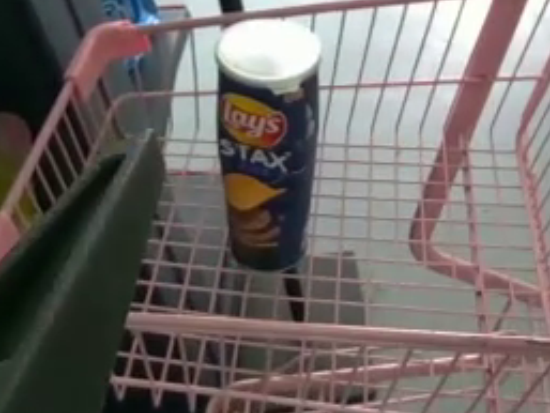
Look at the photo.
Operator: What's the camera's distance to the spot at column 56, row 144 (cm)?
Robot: The distance between the lens and the spot at column 56, row 144 is 51.0cm.
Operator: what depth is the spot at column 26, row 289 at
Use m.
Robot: The spot at column 26, row 289 is at a depth of 0.094m.
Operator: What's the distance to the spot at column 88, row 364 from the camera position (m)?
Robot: Measured from the camera, the spot at column 88, row 364 is 0.096m away.
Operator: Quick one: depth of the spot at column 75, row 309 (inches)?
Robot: The distance from the camera to the spot at column 75, row 309 is 3.6in.
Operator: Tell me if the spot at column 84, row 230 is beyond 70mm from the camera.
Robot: yes
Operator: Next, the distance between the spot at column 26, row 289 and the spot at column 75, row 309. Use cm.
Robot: A string stretched from the spot at column 26, row 289 to the spot at column 75, row 309 would measure 0.7cm.
